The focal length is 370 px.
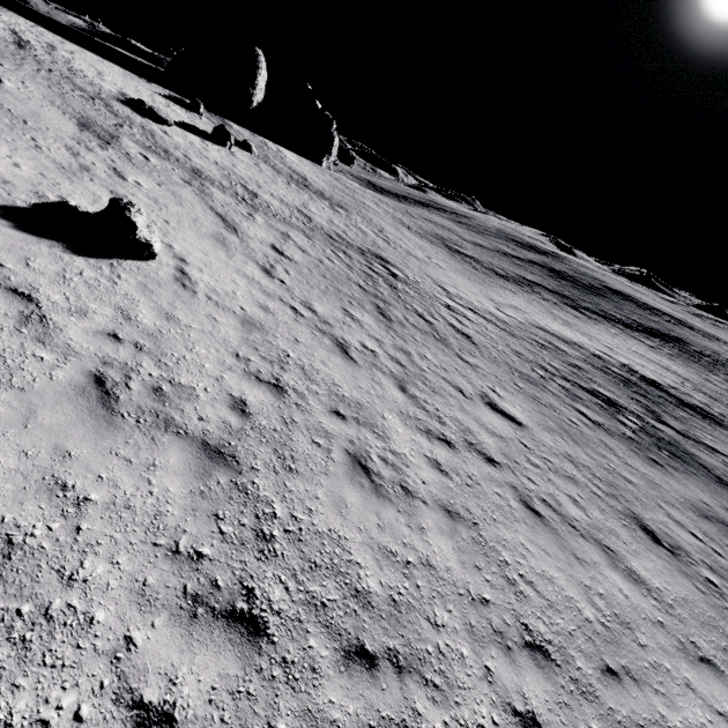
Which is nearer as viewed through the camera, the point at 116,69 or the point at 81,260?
the point at 81,260

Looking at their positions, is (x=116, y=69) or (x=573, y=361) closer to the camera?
(x=573, y=361)

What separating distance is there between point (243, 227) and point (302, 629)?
45.1 ft

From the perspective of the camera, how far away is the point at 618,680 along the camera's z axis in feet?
17.7

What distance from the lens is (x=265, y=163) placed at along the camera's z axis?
3003 centimetres

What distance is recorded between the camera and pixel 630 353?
29240 mm

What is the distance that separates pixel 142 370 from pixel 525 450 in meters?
9.29

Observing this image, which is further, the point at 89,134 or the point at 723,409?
the point at 723,409

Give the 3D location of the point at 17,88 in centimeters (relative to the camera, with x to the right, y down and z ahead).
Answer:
(-1219, -972, 1308)

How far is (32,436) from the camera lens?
4195mm

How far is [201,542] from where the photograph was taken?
421cm

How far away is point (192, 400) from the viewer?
231 inches

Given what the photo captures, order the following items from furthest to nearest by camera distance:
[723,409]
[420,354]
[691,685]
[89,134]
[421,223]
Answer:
1. [421,223]
2. [723,409]
3. [89,134]
4. [420,354]
5. [691,685]

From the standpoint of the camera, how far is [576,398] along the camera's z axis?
1612 cm

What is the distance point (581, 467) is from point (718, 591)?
12.1 feet

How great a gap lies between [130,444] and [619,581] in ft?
29.7

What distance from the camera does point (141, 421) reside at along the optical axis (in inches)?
200

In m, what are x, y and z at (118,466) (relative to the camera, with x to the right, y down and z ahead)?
(-2.94, 1.22, 4.42)

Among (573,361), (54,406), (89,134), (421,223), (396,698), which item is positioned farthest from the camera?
(421,223)

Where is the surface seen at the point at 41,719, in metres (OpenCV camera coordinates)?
(-2.35, 2.58, 2.67)

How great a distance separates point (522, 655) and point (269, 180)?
27691 millimetres

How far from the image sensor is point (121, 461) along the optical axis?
4490mm

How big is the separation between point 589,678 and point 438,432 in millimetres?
4799
